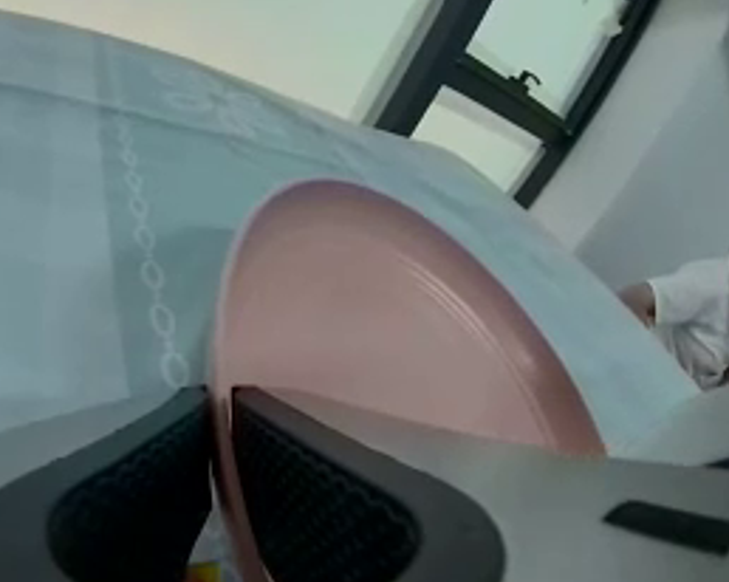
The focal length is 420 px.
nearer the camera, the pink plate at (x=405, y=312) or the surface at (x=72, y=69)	The pink plate at (x=405, y=312)
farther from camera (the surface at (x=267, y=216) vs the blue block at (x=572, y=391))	Not found
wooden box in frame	No
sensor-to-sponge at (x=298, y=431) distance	Not found
